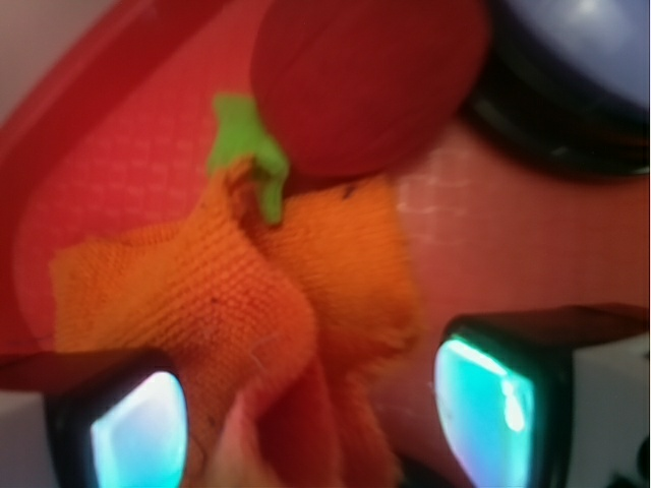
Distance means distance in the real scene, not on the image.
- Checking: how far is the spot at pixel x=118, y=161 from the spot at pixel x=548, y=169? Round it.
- about 12 centimeters
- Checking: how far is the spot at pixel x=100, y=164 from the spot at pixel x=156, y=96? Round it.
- about 3 centimeters
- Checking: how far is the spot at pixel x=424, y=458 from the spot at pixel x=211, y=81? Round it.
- about 12 centimeters
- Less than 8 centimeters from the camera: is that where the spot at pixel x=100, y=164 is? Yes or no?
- no
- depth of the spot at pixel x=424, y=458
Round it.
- about 9 centimeters
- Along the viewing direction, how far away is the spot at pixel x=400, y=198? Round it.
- about 9 centimeters
